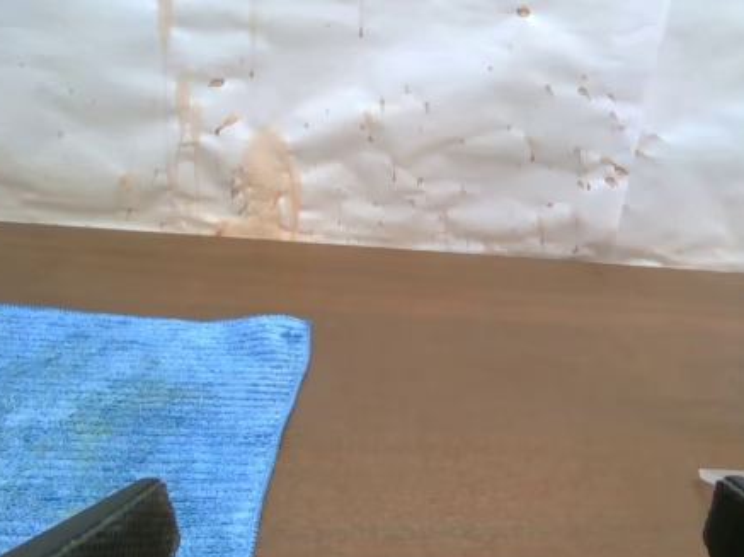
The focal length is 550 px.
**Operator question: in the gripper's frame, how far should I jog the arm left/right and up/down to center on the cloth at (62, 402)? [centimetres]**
24.8 centimetres left, 13.7 centimetres down.

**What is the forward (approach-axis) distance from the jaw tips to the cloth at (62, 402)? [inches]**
7.9 inches.

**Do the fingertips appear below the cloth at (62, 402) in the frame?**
Yes.

